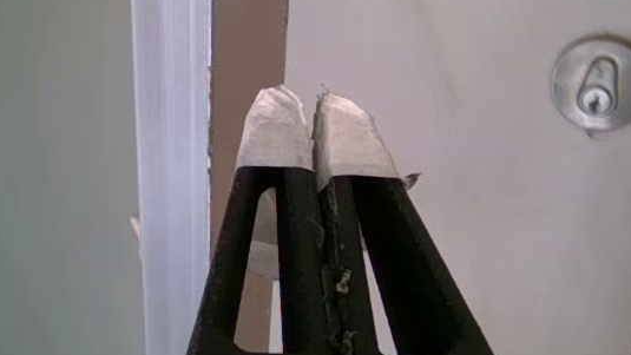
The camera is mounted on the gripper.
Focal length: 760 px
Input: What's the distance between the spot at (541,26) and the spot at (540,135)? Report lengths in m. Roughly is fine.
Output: About 0.06 metres
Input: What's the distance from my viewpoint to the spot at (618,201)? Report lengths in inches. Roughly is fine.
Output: About 16 inches
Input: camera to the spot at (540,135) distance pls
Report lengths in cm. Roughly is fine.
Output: About 42 centimetres
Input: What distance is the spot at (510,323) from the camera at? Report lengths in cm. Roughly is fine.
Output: About 48 centimetres
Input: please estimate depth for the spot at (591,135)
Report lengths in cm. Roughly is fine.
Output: About 41 centimetres
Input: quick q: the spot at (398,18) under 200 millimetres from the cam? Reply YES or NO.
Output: NO
